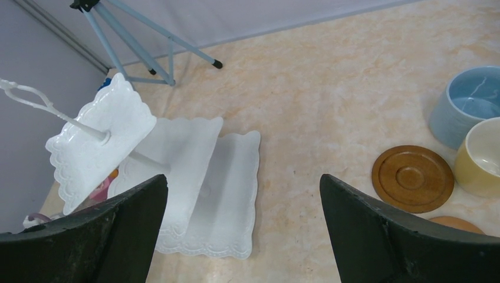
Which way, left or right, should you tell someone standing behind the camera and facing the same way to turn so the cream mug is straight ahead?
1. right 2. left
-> 1
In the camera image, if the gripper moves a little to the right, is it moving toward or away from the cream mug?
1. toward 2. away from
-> 1
